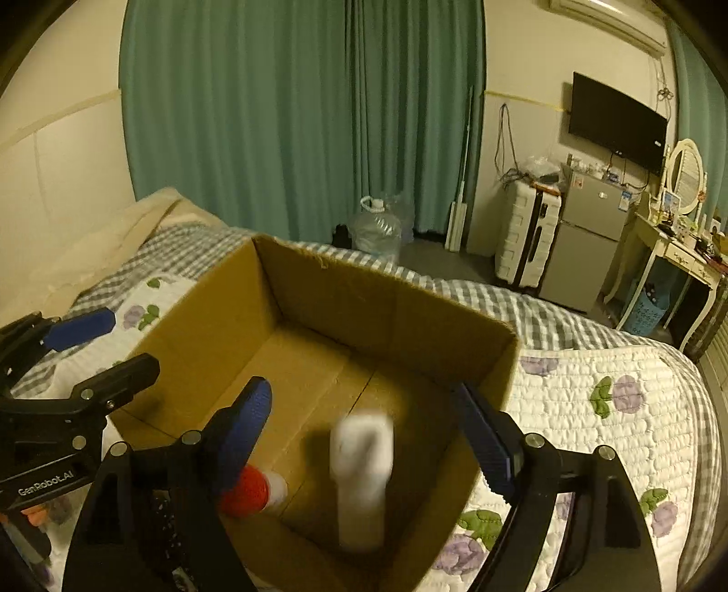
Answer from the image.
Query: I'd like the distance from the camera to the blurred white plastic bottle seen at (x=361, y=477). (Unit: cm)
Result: about 16 centimeters
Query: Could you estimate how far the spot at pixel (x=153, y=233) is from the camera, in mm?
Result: about 508 millimeters
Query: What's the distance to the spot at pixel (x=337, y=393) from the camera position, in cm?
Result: about 24 centimeters
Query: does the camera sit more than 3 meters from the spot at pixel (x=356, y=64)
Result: no
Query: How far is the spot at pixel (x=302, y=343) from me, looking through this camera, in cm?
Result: about 28 centimeters
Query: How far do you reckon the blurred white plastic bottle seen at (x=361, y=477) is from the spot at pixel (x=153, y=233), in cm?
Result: about 67 centimeters
